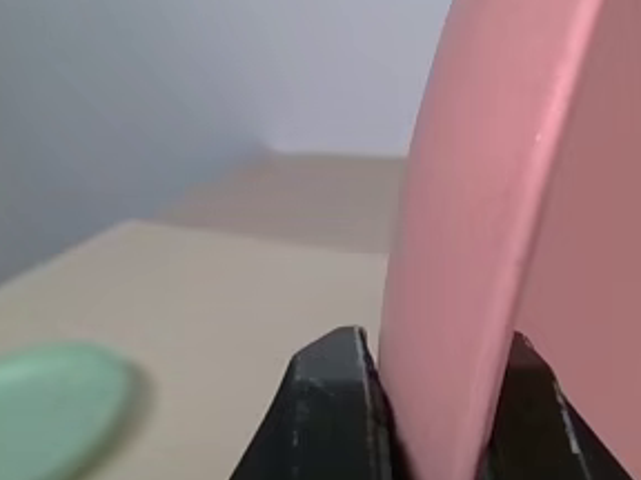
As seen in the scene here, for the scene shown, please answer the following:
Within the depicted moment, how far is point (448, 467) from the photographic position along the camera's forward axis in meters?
0.07

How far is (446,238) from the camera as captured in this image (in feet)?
0.22

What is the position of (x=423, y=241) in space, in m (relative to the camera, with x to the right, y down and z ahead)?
(0.008, 0.000, 0.071)

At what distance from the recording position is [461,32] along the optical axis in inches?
2.93

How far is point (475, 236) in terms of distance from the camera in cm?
6.5

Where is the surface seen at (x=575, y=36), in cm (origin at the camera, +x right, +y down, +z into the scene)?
(1.8, -1.4, 6.2)

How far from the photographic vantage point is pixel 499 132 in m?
0.07

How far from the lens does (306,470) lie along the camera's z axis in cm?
6.4

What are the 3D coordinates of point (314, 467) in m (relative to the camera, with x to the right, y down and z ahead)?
(0.000, 0.017, 0.064)

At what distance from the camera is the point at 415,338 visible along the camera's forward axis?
0.07 metres

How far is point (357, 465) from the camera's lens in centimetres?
6.4

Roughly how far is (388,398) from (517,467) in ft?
0.04

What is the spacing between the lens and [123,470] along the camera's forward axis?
1.632 ft
